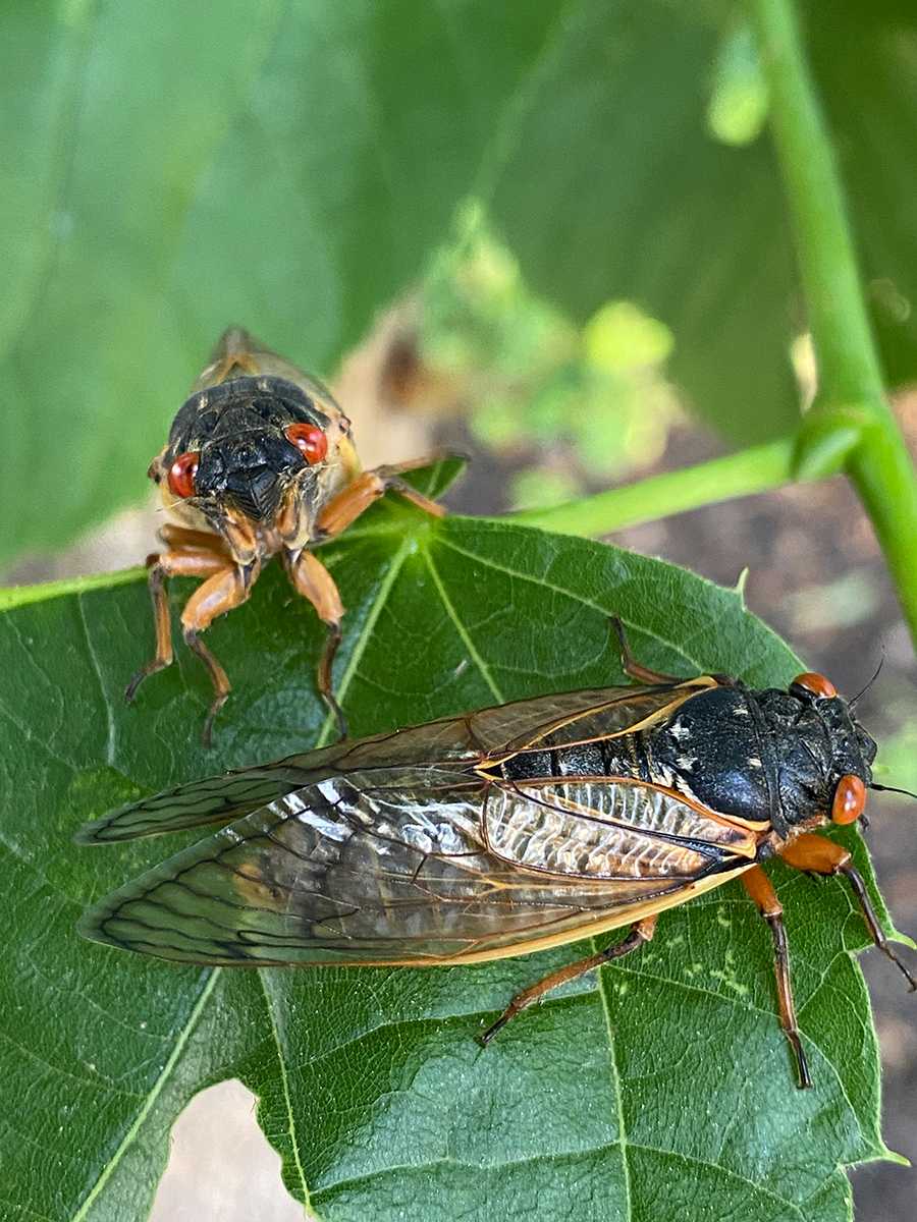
Q1. Before I do anything, I need to know how wide the cicada facing camera at (258,496) is. Use metres.
A1. 0.014 metres

Q2. In this picture, how far from the camera is the cicada facing camera at (258,496)? Use metres.
A2. 0.085 metres

